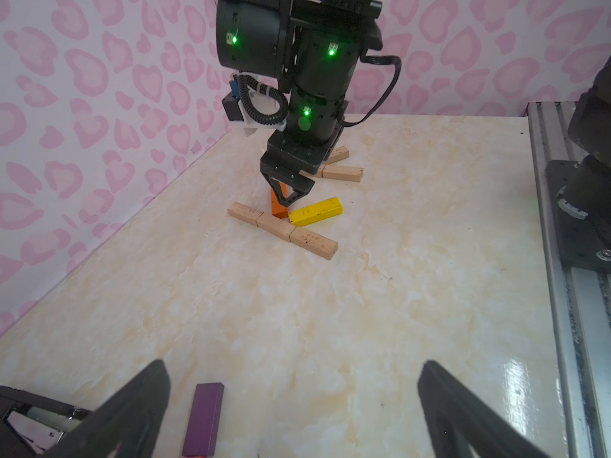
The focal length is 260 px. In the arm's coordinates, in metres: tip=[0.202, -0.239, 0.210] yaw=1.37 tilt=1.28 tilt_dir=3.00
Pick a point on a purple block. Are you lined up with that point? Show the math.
Purple block: at (200, 437)
Spot straight below the gripper: (340, 455)
Gap right in the image ~ -0.137 m
Gap up in the image ~ 0.015 m
Image right, in the arm's axes = (cos(yaw), sin(yaw)) = (cos(1.37), sin(1.37)) = (0.199, 0.980)
Image up, in the arm's axes = (-sin(yaw), cos(yaw)) = (-0.980, 0.199)
Move = gap right * image right + gap up * image up = -0.137 * (0.199, 0.980) + 0.015 * (-0.980, 0.199) = (-0.042, -0.131) m
New position = tip + move = (0.202, -0.239) + (-0.042, -0.131) = (0.160, -0.370) m
Length of the move = sqrt((-0.042)**2 + (-0.131)**2) = 0.138 m
Lined up (within 0.02 m)? 0.138 >= 0.02, so no
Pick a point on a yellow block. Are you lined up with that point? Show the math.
Yellow block: at (328, 208)
Spot straight below the gripper: (340, 455)
Gap right in the image ~ 0.022 m (measured parallel to the ground, though from here the point appears left of the landing spot)
Gap up in the image ~ 0.302 m
Image right, in the arm's axes = (cos(yaw), sin(yaw)) = (cos(1.37), sin(1.37)) = (0.199, 0.980)
Image up, in the arm's axes = (-sin(yaw), cos(yaw)) = (-0.980, 0.199)
Move = gap right * image right + gap up * image up = 0.022 * (0.199, 0.980) + 0.302 * (-0.980, 0.199) = (-0.292, 0.082) m
New position = tip + move = (0.202, -0.239) + (-0.292, 0.082) = (-0.090, -0.157) m
Length of the move = sqrt((-0.292)**2 + 0.082**2) = 0.303 m
Lined up (within 0.02 m)? 0.303 >= 0.02, so no
